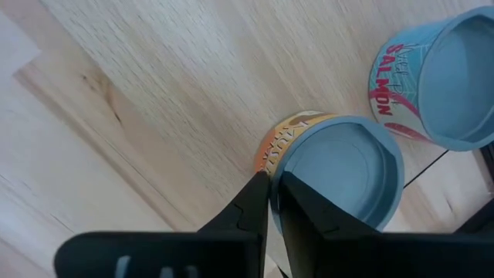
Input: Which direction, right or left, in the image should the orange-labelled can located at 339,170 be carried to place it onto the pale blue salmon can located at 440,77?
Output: Right.
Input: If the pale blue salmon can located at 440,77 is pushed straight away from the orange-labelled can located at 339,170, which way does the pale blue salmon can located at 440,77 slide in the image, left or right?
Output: Right.
